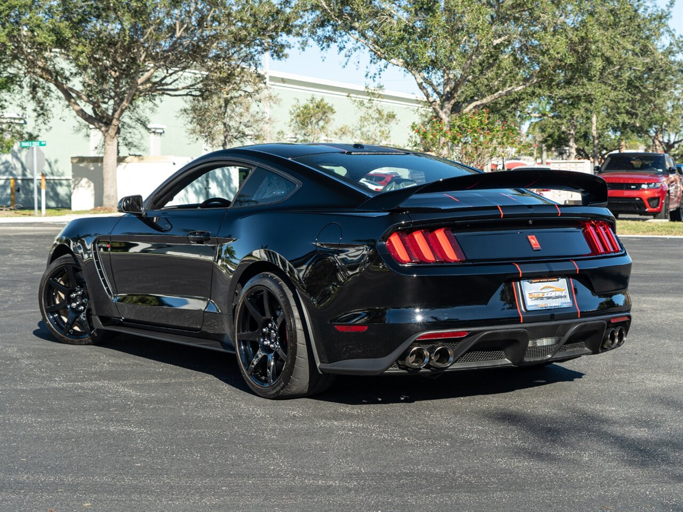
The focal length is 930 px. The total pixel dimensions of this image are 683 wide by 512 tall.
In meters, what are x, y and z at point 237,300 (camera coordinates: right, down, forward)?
(-0.64, 0.27, 5.67)

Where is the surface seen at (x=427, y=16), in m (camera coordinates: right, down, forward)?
(3.08, -8.63, 33.44)

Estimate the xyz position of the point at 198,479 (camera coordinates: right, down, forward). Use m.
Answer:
(-0.62, 0.96, 4.00)

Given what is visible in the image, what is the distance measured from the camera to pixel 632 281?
12.0 m

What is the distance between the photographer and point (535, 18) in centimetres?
3466

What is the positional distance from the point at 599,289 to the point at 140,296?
313 cm

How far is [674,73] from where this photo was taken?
55.9 m

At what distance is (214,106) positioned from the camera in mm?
45469

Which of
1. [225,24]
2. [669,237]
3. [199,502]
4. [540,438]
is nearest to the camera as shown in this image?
[199,502]

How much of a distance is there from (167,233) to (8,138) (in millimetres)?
32298

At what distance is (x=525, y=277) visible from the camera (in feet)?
16.3

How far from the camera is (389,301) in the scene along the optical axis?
15.7 feet

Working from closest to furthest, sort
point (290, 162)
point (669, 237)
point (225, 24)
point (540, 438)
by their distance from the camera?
point (540, 438)
point (290, 162)
point (669, 237)
point (225, 24)

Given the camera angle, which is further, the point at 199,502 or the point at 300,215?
the point at 300,215

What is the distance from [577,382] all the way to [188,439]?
8.80 ft

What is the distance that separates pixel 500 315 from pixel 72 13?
2982cm

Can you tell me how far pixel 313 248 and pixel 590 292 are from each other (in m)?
1.60

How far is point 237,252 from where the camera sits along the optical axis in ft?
18.5

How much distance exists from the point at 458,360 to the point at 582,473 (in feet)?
3.34

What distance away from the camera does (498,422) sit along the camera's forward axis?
195 inches

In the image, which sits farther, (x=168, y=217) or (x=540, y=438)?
(x=168, y=217)

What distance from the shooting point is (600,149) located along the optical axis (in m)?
68.9
